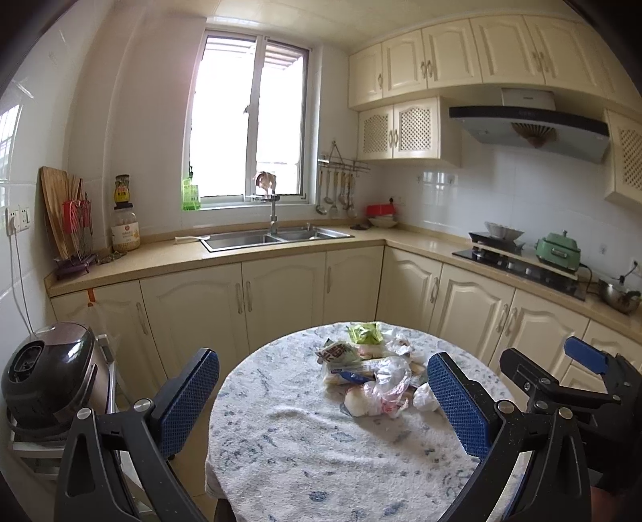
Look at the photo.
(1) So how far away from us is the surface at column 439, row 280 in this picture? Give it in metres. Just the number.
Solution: 1.226
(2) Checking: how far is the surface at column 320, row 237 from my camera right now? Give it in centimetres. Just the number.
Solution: 142.6
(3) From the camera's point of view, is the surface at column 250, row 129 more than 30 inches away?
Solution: yes
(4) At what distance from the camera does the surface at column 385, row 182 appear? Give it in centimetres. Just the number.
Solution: 203.8
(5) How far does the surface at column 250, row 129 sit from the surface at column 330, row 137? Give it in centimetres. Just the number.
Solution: 59.0
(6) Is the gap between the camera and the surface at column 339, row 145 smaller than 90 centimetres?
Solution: no
